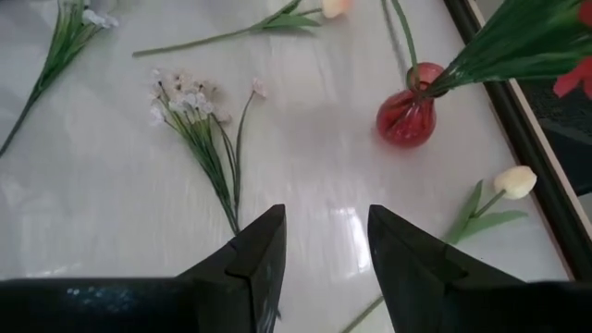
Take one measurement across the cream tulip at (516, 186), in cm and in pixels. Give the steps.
Actual size ≈ 3.3 cm
Opposite edges: (508, 169), (522, 196)
Size in the image = √((522 - 508)² + (196 - 169)²) = 30 px
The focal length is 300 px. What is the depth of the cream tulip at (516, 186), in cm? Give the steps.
Depth = focal length × actual size / size in the image = 300 × 3.3 / 30 = 33.0 cm
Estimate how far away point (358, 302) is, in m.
0.313
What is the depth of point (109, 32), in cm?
46.6
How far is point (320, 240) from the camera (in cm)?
33.8
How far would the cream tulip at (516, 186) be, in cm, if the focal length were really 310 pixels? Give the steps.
Depth = focal length × actual size / size in the image = 310 × 3.3 / 30 = 34.1 cm
